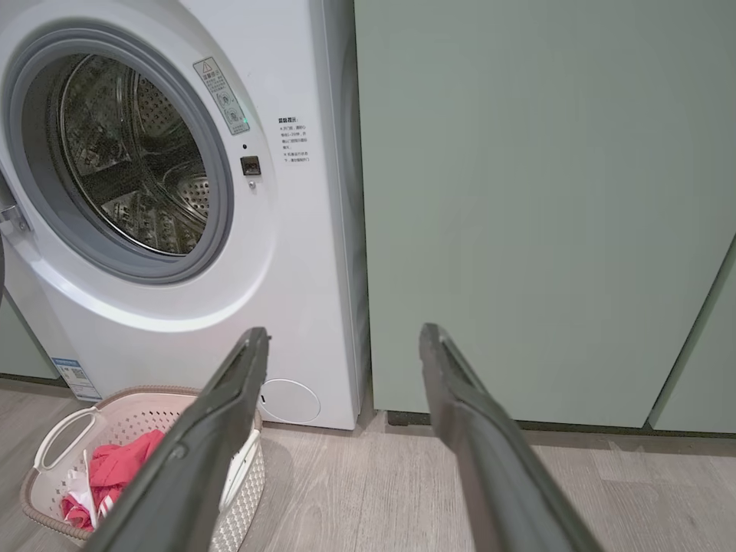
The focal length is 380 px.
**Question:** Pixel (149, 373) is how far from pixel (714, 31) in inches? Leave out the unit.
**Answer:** 34.2

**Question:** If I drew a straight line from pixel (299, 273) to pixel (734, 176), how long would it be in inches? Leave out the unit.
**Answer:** 19.2

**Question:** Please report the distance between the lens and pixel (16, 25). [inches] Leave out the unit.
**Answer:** 15.2

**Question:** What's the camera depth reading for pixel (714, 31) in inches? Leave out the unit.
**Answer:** 13.3

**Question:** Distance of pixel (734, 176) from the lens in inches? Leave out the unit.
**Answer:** 15.5

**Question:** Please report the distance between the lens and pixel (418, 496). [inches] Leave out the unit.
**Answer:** 22.9

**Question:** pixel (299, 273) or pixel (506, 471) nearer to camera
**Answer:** pixel (506, 471)

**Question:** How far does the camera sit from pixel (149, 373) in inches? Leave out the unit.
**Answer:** 25.6

